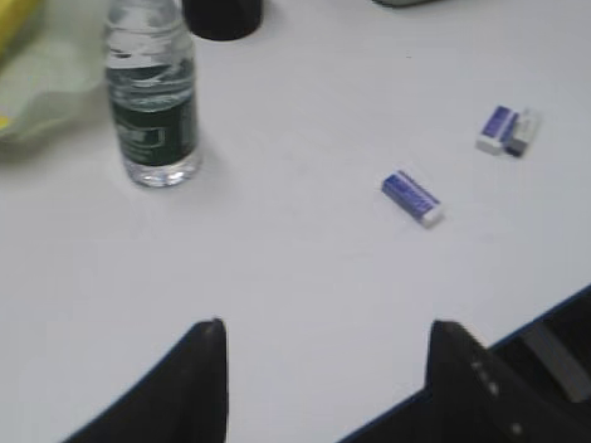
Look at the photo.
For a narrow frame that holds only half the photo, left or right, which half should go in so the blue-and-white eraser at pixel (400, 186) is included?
Right

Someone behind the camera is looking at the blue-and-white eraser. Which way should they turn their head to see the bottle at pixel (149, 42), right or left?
Left

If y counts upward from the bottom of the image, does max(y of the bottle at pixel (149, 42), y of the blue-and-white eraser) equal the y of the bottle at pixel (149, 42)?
Yes

